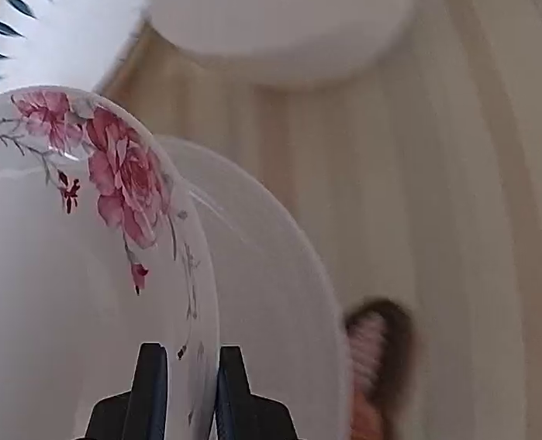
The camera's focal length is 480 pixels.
Tell me how far into the scene the spot at 397,163 sits, measured from the camera. Answer in centimeters. Round it.
Answer:
About 18 cm.
Say the depth of the spot at 510,152. Answer in centimeters. Round it.
Answer:
About 16 cm.
The spot at 71,415 is how far from the camera? Answer in centimeters. Round it.
Answer:
About 15 cm.
Out of the spot at 76,56 and the spot at 484,247, which one is the farther away?
Answer:
The spot at 76,56.
If you measured from the camera, would the spot at 25,34 or the spot at 283,131 be closer?
Answer:
The spot at 283,131.
